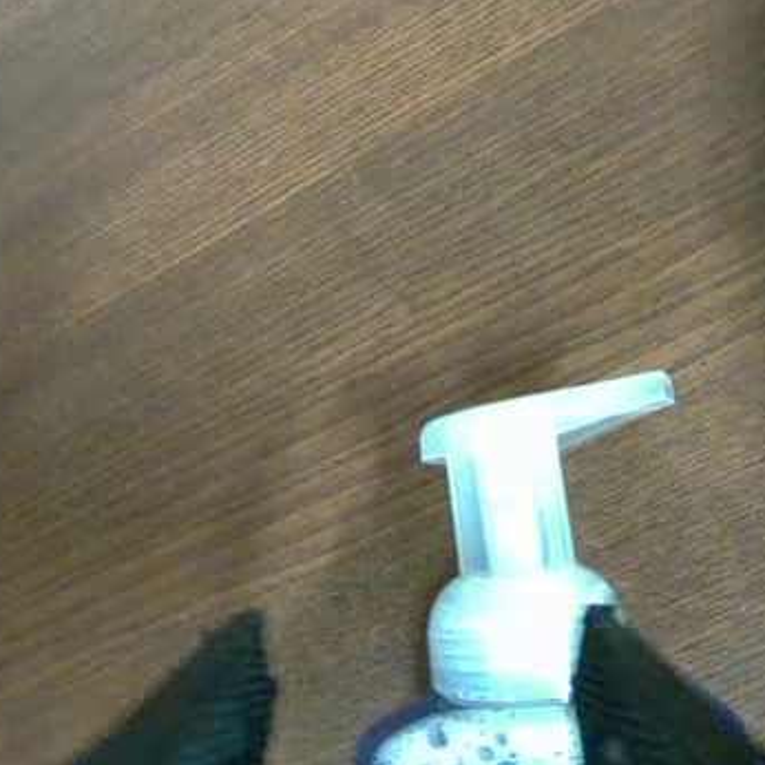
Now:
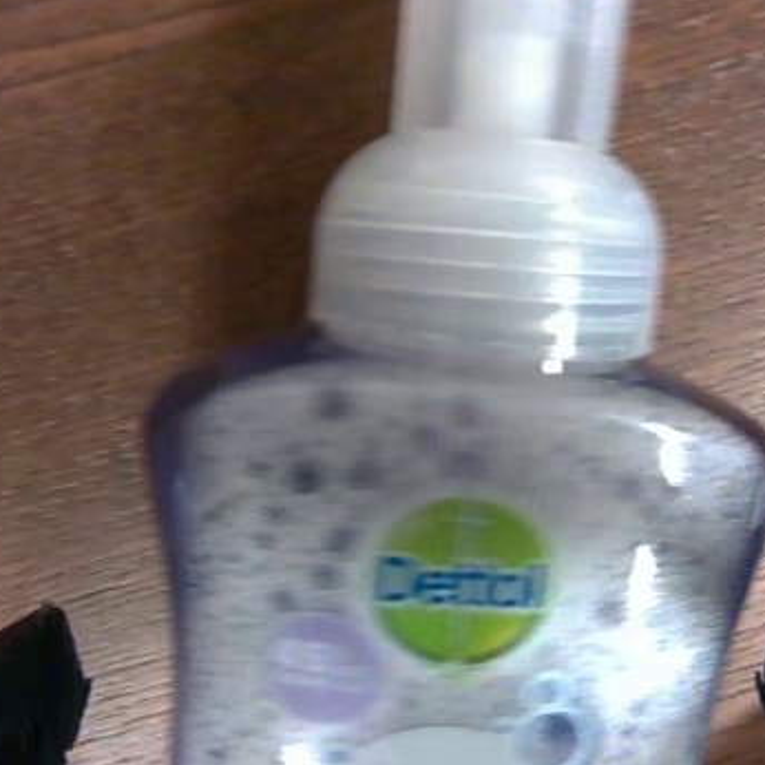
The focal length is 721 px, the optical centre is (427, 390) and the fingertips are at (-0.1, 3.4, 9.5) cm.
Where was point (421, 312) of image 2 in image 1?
[476, 681]
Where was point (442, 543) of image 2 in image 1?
out of view
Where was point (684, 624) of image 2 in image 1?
out of view
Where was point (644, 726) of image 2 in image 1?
out of view
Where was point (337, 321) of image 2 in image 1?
[441, 690]
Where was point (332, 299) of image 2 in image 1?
[437, 678]
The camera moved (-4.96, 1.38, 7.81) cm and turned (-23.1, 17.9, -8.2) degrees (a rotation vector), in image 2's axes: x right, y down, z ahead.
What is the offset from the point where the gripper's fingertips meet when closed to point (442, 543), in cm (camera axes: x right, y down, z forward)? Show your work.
In image 1: out of view, so can't triangulate
Estimated depth ~ 8.7 cm
Right of the camera = (x - centre x) * depth / focal length = (442 - 427) * 8.7 / 721 = 0.2 cm
Down from the camera = (y - centre y) * depth / focal length = (543 - 390) * 8.7 / 721 = 1.8 cm
From the fingertips = (right, down, depth) - fingertips = (0.2, 1.8, 8.7) - (-0.1, 3.4, 9.5) = (0.3, -1.6, -0.8) cm
Would closing now pinch that exact spot? maybe
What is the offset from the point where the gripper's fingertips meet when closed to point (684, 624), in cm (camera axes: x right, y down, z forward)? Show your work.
In image 1: out of view, so can't triangulate
Estimated depth ~ 9.2 cm
Right of the camera = (x - centre x) * depth / focal length = (684 - 427) * 9.2 / 721 = 3.3 cm
Down from the camera = (y - centre y) * depth / focal length = (624 - 390) * 9.2 / 721 = 3.0 cm
From the fingertips = (right, down, depth) - fingertips = (3.3, 3.0, 9.2) - (-0.1, 3.4, 9.5) = (3.4, -0.4, -0.3) cm
Would closing now pinch that exact spot? maybe
